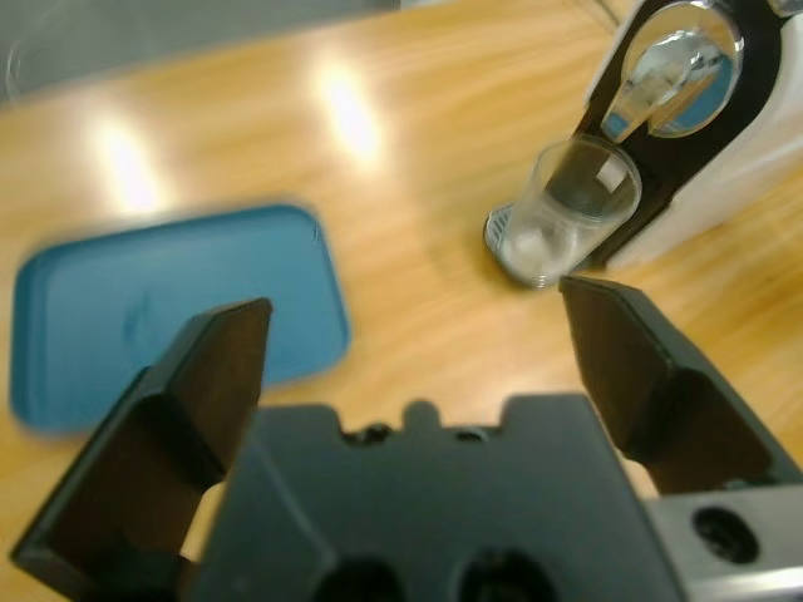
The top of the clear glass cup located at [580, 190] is 11cm above the tabletop.
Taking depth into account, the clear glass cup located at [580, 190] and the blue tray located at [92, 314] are 39cm apart.
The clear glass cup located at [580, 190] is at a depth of 29cm.
